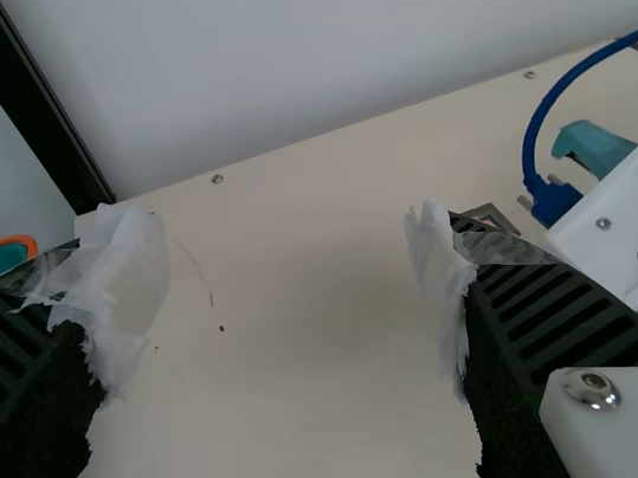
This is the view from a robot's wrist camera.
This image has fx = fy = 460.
- Along the viewing direction, how far away is the spot at pixel x=481, y=101?
- I'd say 0.594 m.
- between the spot at pixel x=63, y=60 and the spot at pixel x=556, y=469 which is further from camera
- The farther one is the spot at pixel x=63, y=60.
- Which would the camera see as farther away: the spot at pixel x=192, y=188 or the spot at pixel x=304, y=330?
- I'd go with the spot at pixel x=192, y=188.
- Give me the depth of the spot at pixel x=145, y=435.
- That's 0.363 m.
- i need the depth for the spot at pixel x=265, y=199
- Looks like 0.519 m.
- Taking depth into account, what's the distance between the spot at pixel x=192, y=188 and the spot at pixel x=265, y=199?
- Straight line: 0.094 m.
